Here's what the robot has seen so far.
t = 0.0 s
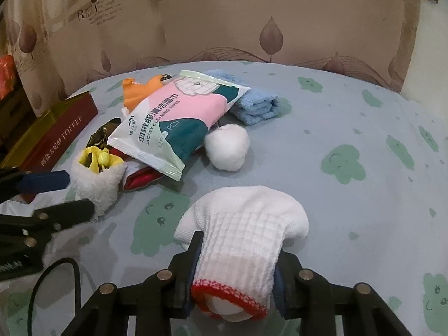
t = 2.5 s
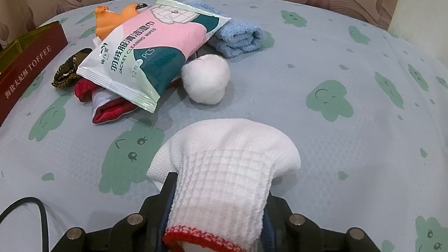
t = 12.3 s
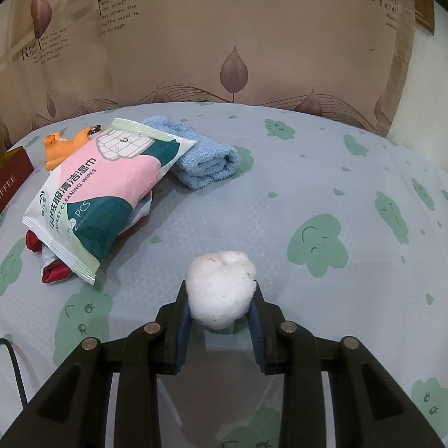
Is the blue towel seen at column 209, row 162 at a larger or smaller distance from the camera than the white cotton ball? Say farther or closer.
Farther
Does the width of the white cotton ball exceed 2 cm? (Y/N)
Y
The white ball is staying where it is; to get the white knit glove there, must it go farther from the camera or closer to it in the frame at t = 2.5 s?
Farther
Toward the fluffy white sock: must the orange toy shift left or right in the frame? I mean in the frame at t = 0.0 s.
Right
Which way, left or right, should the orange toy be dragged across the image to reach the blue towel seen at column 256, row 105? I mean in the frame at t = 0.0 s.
Right
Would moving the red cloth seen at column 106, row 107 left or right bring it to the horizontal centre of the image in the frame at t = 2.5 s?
Right
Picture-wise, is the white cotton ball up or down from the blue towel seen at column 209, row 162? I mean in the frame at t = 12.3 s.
Down
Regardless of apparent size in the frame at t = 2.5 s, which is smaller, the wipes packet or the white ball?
The white ball
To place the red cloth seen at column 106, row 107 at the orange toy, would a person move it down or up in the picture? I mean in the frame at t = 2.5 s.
Up
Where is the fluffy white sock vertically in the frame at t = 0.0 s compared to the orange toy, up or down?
Down
